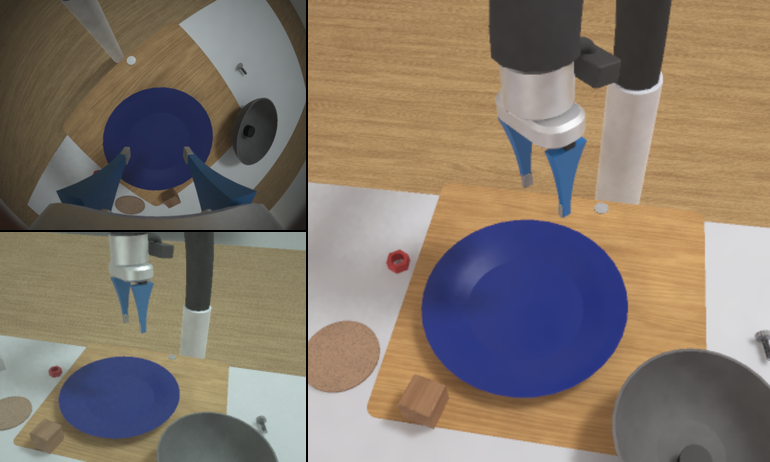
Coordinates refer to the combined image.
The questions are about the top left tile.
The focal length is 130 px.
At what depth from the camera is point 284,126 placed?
33.4 centimetres

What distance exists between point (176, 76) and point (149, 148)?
0.550 ft

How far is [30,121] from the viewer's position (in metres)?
0.96

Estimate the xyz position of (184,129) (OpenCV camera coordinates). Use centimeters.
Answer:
(7.0, 3.2, 28.2)

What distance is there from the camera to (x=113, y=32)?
915mm

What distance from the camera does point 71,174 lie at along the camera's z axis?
0.28 metres

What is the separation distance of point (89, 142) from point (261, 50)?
0.56 m

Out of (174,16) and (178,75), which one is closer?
(178,75)

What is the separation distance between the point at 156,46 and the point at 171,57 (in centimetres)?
3.9

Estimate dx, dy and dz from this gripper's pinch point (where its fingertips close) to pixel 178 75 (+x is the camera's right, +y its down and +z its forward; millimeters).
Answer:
(51, -123, 131)

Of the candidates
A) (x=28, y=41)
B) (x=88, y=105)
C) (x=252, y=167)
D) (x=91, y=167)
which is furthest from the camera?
(x=28, y=41)

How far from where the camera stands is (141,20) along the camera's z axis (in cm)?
91.7

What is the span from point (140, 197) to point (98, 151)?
7.03 inches

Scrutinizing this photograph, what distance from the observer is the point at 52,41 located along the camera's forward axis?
2.791ft

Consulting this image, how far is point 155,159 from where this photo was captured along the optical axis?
0.948 ft

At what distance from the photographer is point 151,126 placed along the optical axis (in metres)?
0.27

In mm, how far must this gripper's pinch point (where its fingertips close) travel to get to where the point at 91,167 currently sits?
237

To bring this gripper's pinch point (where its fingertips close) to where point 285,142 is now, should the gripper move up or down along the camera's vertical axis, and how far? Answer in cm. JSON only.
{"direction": "down", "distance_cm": 8.6}

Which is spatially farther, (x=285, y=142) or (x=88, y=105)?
(x=285, y=142)

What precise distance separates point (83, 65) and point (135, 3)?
75.0cm

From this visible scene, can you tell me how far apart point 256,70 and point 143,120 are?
35.3cm

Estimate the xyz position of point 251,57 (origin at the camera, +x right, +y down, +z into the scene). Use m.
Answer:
(0.283, -0.165, 0.272)

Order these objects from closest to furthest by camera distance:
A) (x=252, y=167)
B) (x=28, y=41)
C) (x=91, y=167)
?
(x=91, y=167)
(x=252, y=167)
(x=28, y=41)

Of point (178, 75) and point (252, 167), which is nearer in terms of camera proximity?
point (178, 75)

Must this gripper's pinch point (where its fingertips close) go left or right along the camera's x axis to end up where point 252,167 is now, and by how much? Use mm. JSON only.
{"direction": "right", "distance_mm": 356}

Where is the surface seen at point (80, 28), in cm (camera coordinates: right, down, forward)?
(-66.4, -79.5, 86.8)

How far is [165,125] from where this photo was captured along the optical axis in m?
0.28
